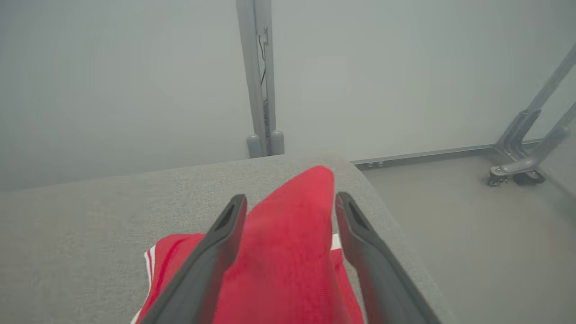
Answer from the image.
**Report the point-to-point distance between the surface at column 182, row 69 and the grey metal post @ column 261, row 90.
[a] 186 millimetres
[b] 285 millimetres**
[a] 186 millimetres

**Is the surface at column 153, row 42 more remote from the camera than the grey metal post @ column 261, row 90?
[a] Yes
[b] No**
[b] No

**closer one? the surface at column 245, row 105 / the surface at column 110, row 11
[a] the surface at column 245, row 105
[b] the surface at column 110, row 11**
[b] the surface at column 110, row 11

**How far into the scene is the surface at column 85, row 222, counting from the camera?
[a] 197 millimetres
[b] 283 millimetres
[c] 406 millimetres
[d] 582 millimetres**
[b] 283 millimetres

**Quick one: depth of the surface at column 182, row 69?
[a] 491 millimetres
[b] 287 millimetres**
[a] 491 millimetres

